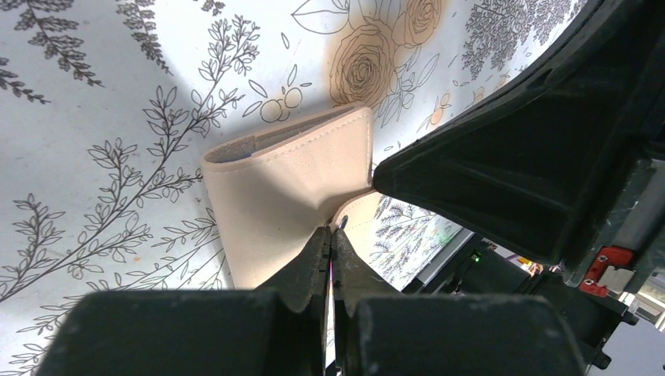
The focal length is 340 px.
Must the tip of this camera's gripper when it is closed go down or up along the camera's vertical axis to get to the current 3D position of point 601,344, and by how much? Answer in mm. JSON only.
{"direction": "down", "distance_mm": 110}

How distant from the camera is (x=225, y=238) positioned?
133 mm

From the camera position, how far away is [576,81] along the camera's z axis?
0.097 meters

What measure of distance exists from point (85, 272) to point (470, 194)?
143 millimetres

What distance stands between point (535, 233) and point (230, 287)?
13.5 centimetres

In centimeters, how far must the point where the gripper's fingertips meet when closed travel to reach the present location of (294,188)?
3.2

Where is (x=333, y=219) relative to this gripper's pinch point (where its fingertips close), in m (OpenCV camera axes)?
(0.002, -0.006, -0.002)

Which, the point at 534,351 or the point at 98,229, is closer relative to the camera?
the point at 534,351

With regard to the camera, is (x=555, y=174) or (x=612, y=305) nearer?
(x=555, y=174)

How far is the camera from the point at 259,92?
121 mm

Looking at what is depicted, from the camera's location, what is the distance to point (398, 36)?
0.152 m

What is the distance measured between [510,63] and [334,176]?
0.597ft

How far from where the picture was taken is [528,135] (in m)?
0.116

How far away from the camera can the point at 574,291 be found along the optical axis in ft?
1.022

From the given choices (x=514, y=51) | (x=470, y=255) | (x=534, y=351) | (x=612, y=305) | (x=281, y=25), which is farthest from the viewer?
(x=470, y=255)

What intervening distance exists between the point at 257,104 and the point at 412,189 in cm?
7.5

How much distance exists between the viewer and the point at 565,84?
3.89 inches

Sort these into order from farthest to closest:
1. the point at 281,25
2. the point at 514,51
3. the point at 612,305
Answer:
the point at 612,305, the point at 514,51, the point at 281,25

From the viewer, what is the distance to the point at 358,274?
91 mm

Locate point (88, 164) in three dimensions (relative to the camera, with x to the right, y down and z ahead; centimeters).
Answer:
(-7.1, -0.8, 9.6)

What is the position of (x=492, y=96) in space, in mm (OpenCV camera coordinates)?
(63, -38, 133)

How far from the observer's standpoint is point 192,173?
119mm

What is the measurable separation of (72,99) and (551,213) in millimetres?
153

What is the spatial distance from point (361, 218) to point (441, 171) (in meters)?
0.045

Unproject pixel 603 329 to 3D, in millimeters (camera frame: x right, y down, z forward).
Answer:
(231, 118, 286)

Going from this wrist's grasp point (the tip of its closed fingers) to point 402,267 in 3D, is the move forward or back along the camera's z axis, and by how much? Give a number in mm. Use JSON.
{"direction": "forward", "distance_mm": 147}

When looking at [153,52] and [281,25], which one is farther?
[281,25]
